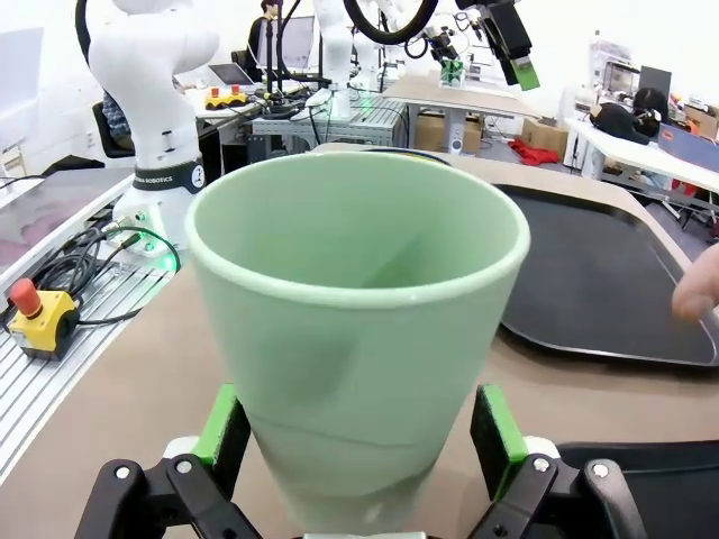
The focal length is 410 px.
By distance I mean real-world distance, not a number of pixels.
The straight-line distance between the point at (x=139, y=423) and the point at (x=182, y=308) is 0.118 m.
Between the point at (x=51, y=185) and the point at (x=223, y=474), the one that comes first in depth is the point at (x=223, y=474).
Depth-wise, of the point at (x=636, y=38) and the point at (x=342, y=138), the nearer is the point at (x=342, y=138).
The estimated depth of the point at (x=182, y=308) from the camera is 0.313 m.
